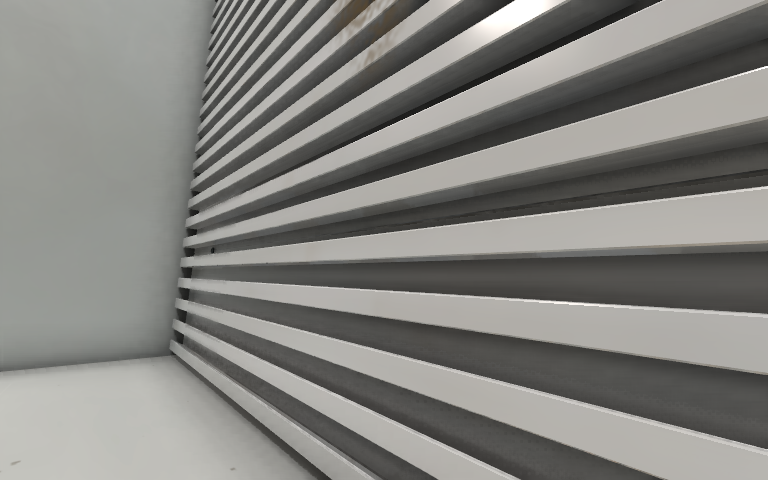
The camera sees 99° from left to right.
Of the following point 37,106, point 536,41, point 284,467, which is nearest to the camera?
point 536,41

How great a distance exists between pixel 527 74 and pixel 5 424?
34.0 cm

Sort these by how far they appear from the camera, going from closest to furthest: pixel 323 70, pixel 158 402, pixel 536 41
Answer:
pixel 536 41 < pixel 323 70 < pixel 158 402

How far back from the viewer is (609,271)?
3.67 inches

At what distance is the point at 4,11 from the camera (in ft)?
1.06

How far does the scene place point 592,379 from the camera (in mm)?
93

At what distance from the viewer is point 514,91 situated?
0.11 metres

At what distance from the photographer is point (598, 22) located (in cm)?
10.4

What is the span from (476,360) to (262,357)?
0.18m

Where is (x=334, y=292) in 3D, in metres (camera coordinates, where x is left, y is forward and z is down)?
(0.025, 0.165, 0.026)

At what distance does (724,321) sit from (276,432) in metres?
0.20

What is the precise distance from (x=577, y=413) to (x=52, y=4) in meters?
0.56

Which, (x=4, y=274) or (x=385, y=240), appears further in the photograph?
(x=4, y=274)

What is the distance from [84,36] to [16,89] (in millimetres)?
91

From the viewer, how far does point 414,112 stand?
0.523 feet

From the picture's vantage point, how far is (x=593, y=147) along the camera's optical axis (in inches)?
3.45

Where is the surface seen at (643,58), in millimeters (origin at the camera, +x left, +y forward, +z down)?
(-67, 85, -47)

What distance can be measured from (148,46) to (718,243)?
546 millimetres

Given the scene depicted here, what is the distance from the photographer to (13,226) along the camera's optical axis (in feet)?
1.04

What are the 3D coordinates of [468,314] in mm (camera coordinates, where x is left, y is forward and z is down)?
(-28, 108, 25)

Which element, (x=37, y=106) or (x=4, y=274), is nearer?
(x=4, y=274)

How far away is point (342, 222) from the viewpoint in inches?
7.55
